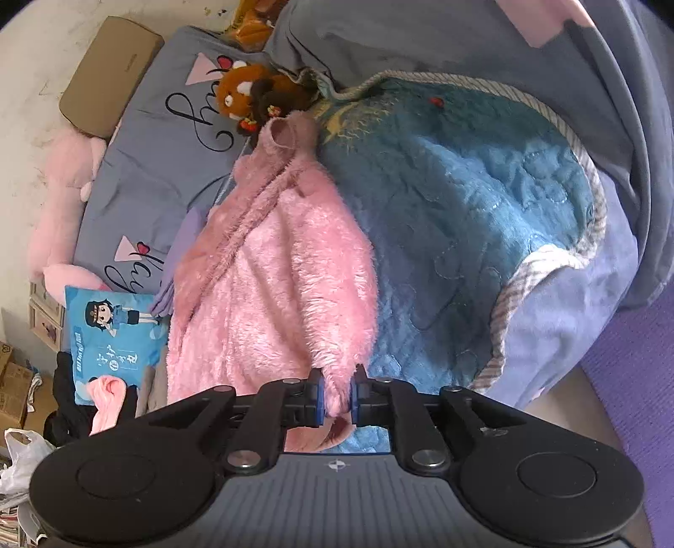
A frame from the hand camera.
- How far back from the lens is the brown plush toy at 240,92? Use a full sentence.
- Seen from the camera, the brown plush toy at 240,92 lies at a depth of 54.9 cm.
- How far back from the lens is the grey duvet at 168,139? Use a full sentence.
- Seen from the camera, the grey duvet at 168,139 lies at a depth of 69.1 cm.
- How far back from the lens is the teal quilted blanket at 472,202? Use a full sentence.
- Seen from the camera, the teal quilted blanket at 472,202 lies at a depth of 14.1 cm.
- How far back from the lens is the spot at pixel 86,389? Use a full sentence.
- Seen from the camera, the spot at pixel 86,389 lies at a depth of 69.3 cm.
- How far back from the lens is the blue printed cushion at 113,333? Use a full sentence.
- Seen from the camera, the blue printed cushion at 113,333 lies at a depth of 76.4 cm.
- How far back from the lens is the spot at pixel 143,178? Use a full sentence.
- Seen from the camera, the spot at pixel 143,178 lies at a depth of 72.8 cm.
